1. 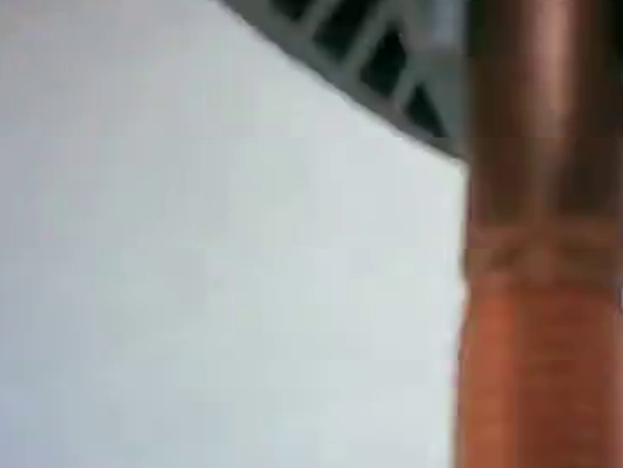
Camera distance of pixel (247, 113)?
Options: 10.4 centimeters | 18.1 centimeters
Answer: 18.1 centimeters
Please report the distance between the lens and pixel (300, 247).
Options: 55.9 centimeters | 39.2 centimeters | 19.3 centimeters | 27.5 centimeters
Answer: 19.3 centimeters
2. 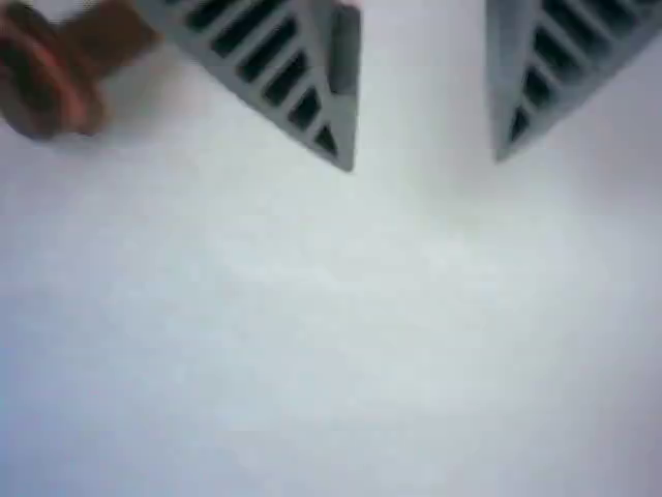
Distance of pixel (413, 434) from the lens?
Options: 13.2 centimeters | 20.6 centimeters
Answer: 20.6 centimeters
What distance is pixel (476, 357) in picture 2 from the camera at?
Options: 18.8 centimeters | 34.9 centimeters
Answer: 18.8 centimeters
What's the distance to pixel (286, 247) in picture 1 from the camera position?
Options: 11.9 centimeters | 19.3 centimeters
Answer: 19.3 centimeters
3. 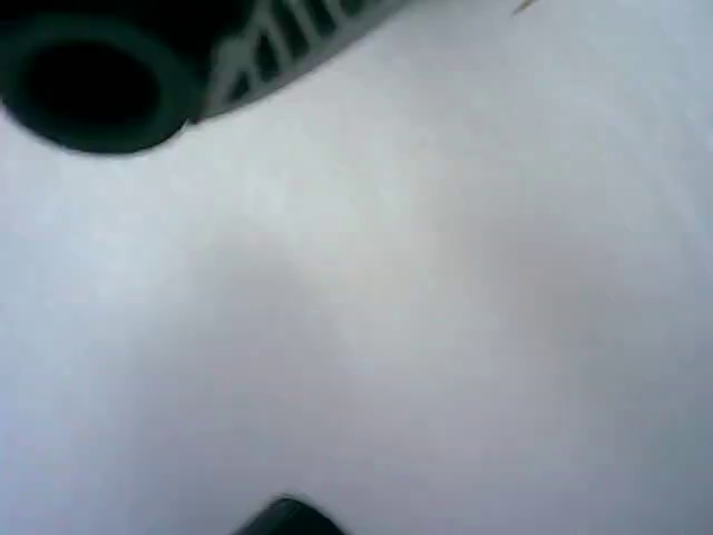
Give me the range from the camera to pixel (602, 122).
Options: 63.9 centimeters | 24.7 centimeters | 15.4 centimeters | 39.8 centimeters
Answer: 15.4 centimeters
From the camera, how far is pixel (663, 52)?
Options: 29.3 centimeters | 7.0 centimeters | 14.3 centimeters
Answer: 14.3 centimeters
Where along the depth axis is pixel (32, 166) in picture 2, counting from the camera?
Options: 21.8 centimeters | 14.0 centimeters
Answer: 14.0 centimeters
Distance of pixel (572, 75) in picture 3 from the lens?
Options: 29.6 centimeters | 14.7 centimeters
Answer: 14.7 centimeters
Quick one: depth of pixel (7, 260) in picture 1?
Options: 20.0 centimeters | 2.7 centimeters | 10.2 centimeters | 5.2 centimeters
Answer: 20.0 centimeters
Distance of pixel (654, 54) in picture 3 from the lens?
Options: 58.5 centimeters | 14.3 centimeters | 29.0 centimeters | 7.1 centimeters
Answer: 14.3 centimeters
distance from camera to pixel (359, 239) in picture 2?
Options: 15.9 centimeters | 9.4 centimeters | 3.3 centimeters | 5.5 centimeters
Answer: 15.9 centimeters
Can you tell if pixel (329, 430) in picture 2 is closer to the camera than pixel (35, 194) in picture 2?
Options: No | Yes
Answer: No
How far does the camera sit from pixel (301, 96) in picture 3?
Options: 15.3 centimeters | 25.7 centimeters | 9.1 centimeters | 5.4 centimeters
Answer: 15.3 centimeters
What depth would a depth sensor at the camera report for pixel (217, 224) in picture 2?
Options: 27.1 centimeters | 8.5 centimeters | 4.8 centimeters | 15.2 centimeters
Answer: 15.2 centimeters
